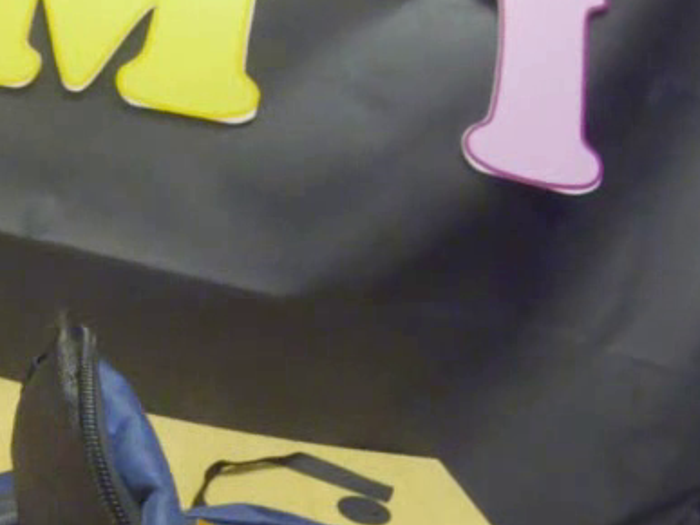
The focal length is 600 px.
The nearer to the camera, of the spot at <170, 160> and the spot at <539, 332>, is the spot at <170, 160>.
The spot at <118, 301> lies at roughly 592 millimetres from the camera.
Along the camera's viewing axis, the spot at <415, 498> is 584 millimetres out.
distance from the spot at <487, 355> to the spot at <346, 422> is roughly 186 millimetres
From the viewpoint of this photo, the spot at <9, 24> is 550 millimetres away.
Measured from the camera, the spot at <487, 355> is 679 millimetres away.
The scene depth at the spot at <346, 422> is 665 millimetres.
